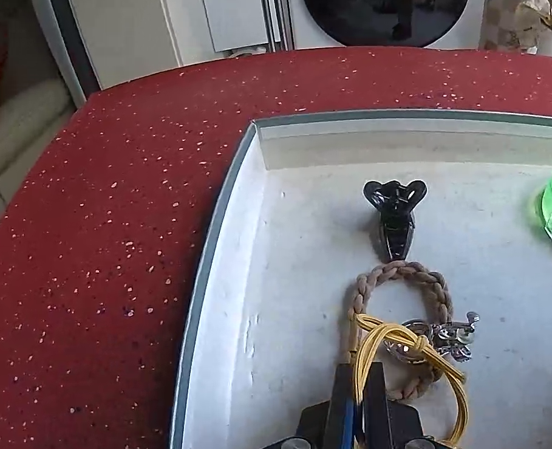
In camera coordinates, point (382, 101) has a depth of 0.27 m.
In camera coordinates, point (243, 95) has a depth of 0.31 m.
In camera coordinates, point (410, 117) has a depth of 0.19 m.
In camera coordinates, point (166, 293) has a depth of 0.18 m.
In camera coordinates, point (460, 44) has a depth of 1.03 m.
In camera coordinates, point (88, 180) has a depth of 0.28 m.
